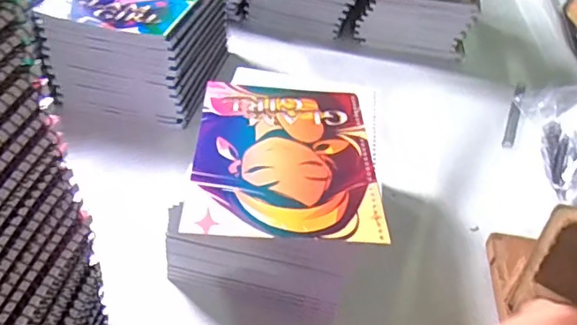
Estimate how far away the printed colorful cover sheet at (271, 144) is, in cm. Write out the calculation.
Endpoints: (178, 227), (388, 228)
True size ≈ 18.0 cm
Size in pixels = √((388 − 178)² + (228 − 227)²) = 210 px
Focal length ≈ 530 px
Depth = focal length × true size / size in pixels = 530 × 18.0 / 210 = 45.4 cm
